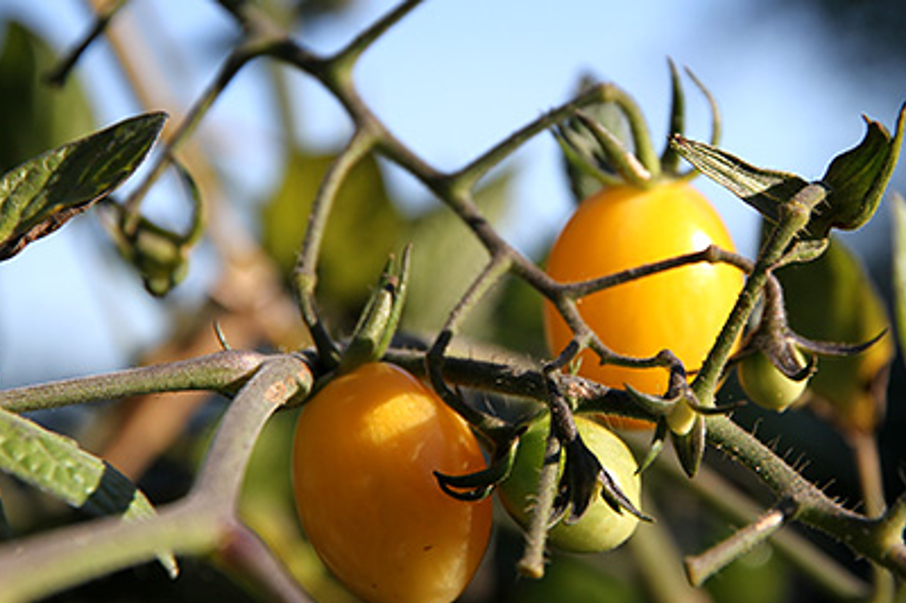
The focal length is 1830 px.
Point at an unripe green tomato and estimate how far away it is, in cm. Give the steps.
Location: (599, 511)
Opposite edges: (519, 447), (633, 531)
Size in pixels = √((633 − 519)² + (531 − 447)²) = 142 px
True size ≈ 1.8 cm
Depth = focal length × true size ÷ size in pixels = 1830 × 1.8 ÷ 142 = 23.2 cm
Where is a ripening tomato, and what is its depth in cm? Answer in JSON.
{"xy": [388, 490], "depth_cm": 24.1}
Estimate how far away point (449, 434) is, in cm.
24.3
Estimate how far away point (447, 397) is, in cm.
24.5
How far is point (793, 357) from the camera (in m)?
0.240
